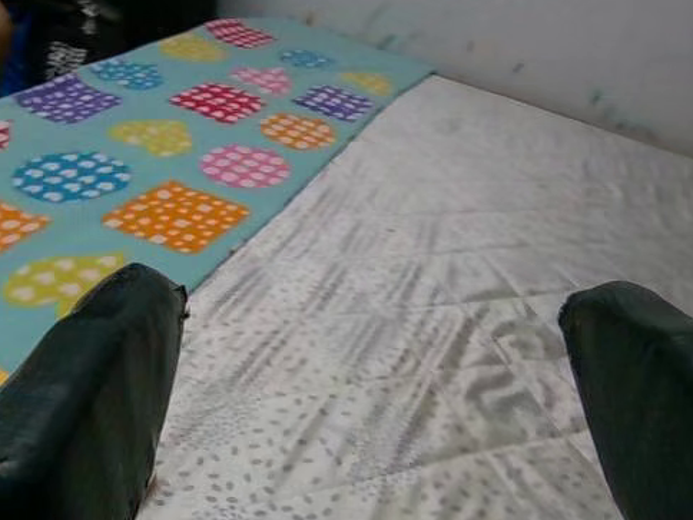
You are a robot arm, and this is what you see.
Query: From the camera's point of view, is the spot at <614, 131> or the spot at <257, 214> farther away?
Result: The spot at <614, 131>.
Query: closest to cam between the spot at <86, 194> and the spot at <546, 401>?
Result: The spot at <546, 401>.
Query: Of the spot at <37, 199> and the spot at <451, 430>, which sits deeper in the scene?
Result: The spot at <37, 199>.
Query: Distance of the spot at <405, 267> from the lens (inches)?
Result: 27.8 inches.
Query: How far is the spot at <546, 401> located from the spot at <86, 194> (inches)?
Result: 22.5 inches.
